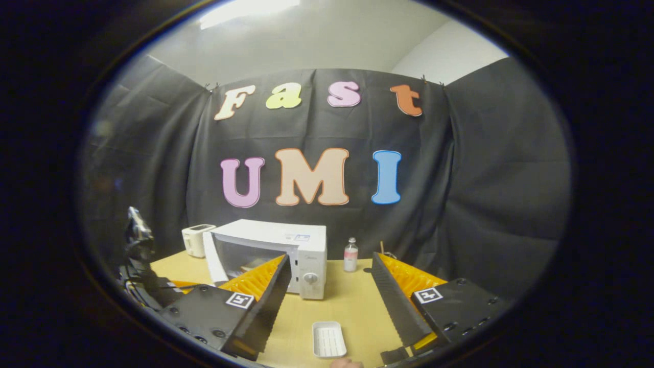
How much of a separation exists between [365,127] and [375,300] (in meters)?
0.896

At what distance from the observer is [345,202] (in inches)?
30.69

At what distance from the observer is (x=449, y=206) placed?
74.9 cm

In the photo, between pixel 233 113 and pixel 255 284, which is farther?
pixel 233 113

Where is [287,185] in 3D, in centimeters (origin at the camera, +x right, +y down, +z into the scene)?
(-19.7, -1.6, 77.4)

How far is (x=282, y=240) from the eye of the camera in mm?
468

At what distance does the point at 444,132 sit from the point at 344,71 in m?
0.768

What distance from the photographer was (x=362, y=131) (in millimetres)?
799

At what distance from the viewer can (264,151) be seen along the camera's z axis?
0.796 metres

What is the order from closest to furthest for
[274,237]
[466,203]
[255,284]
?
1. [255,284]
2. [274,237]
3. [466,203]

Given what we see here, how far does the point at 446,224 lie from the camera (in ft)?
2.468

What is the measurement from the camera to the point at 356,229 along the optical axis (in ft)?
2.596

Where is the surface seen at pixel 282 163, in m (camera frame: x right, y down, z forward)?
(-0.227, -0.140, 0.779)

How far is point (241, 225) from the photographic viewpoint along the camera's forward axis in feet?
1.909

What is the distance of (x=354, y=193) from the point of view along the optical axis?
0.793 meters

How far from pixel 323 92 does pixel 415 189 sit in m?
0.811

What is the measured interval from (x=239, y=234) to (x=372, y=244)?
0.644m

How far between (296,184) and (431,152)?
76.1 centimetres

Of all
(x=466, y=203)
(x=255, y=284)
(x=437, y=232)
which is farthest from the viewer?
(x=437, y=232)

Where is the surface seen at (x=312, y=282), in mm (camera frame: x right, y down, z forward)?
(-47, 321, 415)

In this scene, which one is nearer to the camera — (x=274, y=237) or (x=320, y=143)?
(x=274, y=237)

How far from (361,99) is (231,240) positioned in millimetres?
994

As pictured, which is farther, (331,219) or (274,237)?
(331,219)
